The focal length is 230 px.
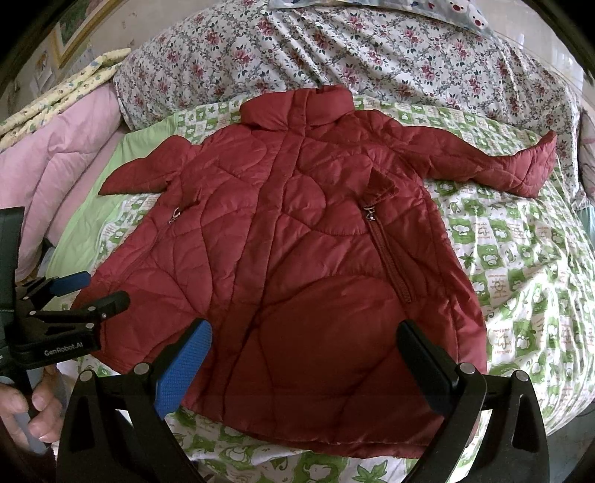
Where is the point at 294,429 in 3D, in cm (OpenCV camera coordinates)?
(-0.5, 12.2, 12.5)

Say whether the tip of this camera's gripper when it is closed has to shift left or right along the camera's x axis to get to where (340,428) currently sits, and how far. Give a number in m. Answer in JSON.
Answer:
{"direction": "right", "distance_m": 0.023}

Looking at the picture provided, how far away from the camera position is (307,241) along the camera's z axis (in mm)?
267

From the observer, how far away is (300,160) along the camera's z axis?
0.377 meters

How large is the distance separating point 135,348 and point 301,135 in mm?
474

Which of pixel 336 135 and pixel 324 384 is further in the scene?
pixel 336 135

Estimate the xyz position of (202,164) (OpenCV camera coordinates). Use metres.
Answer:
(-0.193, -0.174, 0.391)

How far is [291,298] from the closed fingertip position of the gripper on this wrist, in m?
0.104

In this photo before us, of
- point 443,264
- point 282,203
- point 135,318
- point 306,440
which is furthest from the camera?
point 282,203

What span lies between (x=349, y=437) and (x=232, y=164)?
0.411m

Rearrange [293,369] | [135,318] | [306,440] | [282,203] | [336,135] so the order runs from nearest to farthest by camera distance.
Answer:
1. [306,440]
2. [293,369]
3. [135,318]
4. [282,203]
5. [336,135]

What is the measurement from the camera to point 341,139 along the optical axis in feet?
1.281

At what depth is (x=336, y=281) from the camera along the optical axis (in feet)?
0.734

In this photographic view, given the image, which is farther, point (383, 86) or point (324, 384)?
point (383, 86)

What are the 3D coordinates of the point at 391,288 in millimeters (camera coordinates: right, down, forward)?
(82, 32, 197)

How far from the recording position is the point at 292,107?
447 millimetres

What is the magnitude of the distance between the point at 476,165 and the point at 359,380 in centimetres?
37.3

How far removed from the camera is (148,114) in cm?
55.7

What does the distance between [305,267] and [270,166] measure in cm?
21.9

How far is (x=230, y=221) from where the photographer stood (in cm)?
30.9

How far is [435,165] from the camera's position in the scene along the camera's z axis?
0.291 m

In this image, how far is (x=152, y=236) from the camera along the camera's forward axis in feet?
1.053

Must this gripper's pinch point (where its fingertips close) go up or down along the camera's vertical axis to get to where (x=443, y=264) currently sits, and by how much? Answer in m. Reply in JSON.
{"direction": "up", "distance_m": 0.026}

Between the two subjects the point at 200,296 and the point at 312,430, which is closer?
the point at 312,430

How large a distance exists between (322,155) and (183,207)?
0.252m

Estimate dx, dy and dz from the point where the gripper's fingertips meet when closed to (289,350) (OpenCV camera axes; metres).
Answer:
(-0.011, 0.041, 0.044)

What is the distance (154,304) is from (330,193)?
27.5 centimetres
